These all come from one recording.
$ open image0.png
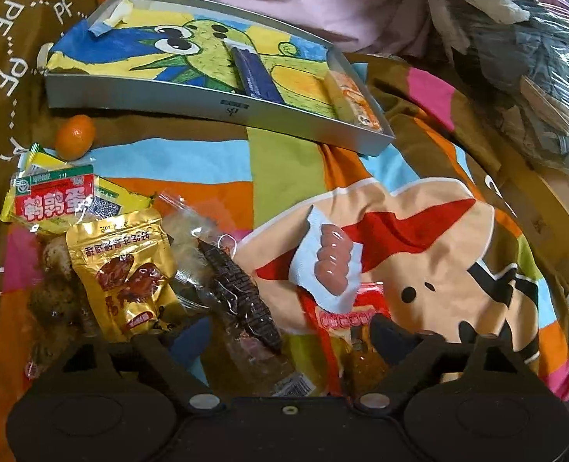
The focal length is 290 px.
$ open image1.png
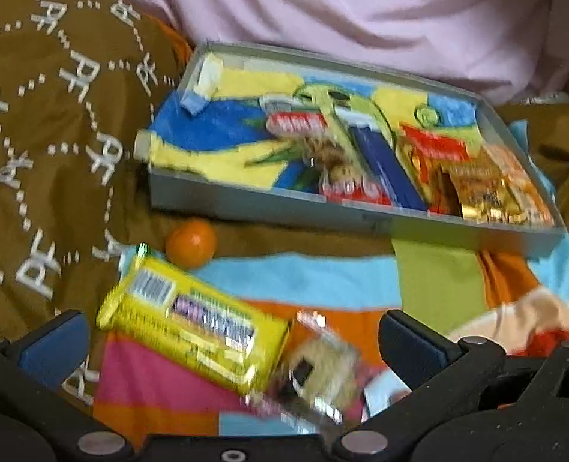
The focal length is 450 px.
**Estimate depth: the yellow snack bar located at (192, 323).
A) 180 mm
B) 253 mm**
B

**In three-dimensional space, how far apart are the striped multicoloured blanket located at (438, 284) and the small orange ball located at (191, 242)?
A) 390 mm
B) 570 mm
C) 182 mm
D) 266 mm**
C

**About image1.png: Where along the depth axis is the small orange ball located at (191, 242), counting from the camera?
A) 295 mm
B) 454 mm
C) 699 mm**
A

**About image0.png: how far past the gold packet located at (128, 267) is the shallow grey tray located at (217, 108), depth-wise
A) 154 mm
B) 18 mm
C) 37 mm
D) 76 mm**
D

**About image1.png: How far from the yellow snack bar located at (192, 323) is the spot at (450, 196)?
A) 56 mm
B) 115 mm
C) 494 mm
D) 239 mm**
D

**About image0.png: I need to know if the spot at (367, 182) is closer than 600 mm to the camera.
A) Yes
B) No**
A

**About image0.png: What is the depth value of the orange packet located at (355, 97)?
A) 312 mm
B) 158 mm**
A

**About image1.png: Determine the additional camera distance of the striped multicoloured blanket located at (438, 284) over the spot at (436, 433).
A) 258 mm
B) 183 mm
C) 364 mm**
A

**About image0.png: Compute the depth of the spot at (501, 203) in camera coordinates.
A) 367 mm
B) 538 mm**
A

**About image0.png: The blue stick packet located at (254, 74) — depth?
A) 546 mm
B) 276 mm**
B

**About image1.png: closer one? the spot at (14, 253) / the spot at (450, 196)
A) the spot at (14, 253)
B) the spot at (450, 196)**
A

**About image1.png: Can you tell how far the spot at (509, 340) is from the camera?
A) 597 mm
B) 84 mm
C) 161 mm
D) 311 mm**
D

